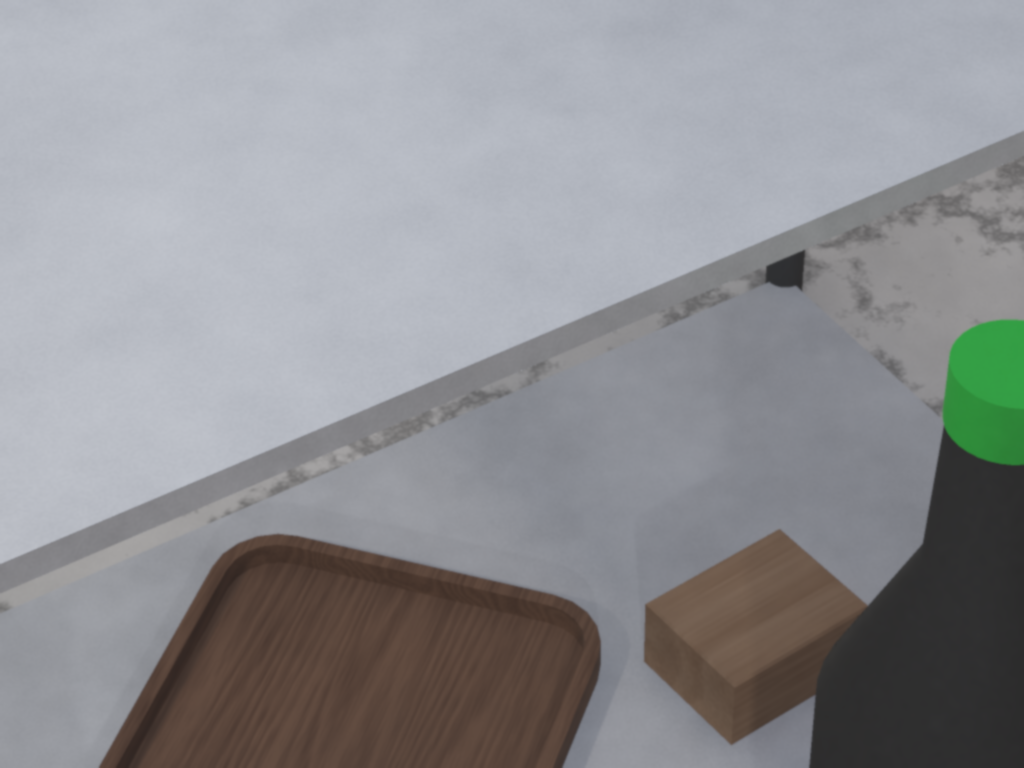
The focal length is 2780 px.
What is the distance between the camera and the block at (749, 634)?
A. 54.3 cm B. 91.6 cm
=> B.
Please report the distance between the lens and point (197, 175).
A. 65.0 cm B. 130.6 cm C. 92.1 cm D. 185.1 cm
=> A.
In this picture, how far from the camera is point (910, 398)?
A. 104.5 cm B. 167.9 cm C. 270.0 cm
=> A.
Looking at this photo, what's the depth of point (800, 271)?
A. 109.1 cm B. 36.4 cm C. 63.0 cm D. 188.8 cm
=> A.
If I'm looking through this camera, how far away is point (924, 401)?
A. 33.6 cm B. 105.5 cm C. 19.0 cm D. 59.5 cm
=> B.
